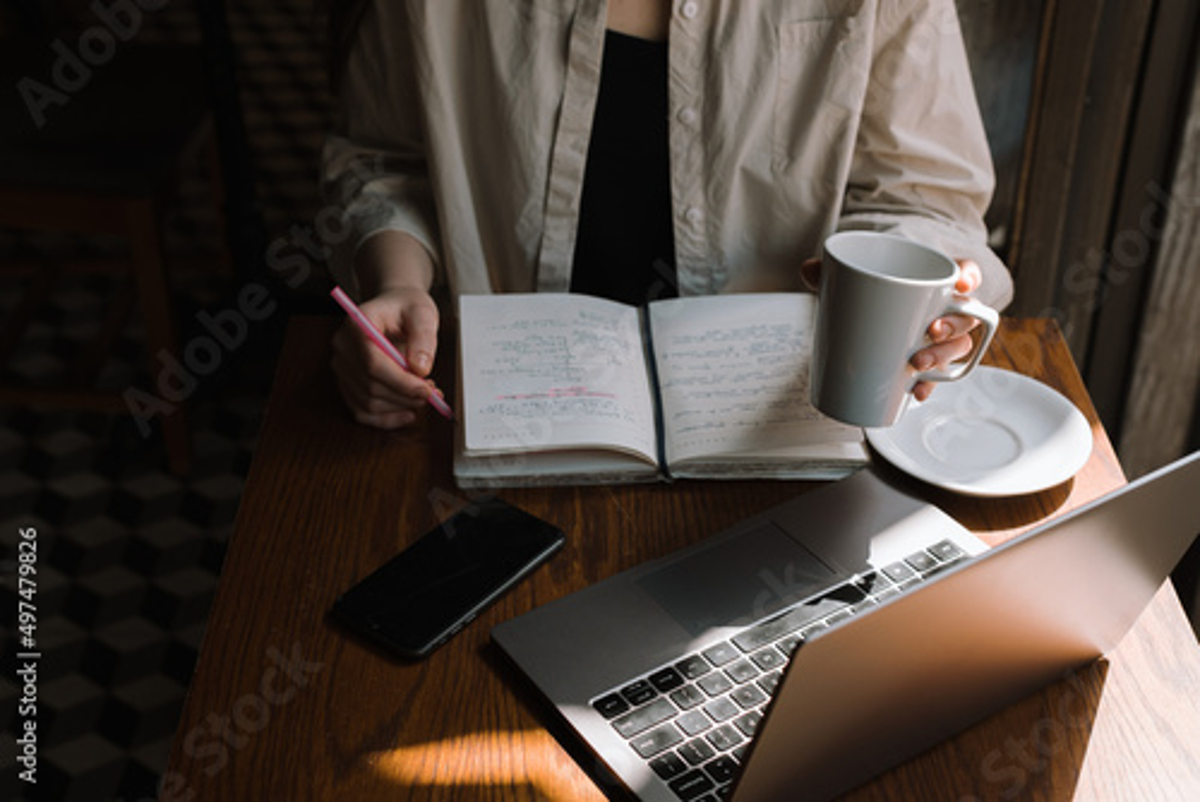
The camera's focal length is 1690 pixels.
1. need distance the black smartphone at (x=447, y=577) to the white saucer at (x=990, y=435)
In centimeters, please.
Roughly 36 cm.
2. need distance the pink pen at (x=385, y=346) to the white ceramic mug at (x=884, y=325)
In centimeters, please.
Roughly 32 cm.
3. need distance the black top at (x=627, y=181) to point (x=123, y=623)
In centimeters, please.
Roughly 76 cm.
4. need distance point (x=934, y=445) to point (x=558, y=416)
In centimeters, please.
Roughly 24 cm.
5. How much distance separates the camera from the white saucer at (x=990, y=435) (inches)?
Roughly 42 in.
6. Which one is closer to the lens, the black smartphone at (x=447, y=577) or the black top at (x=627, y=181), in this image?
The black smartphone.
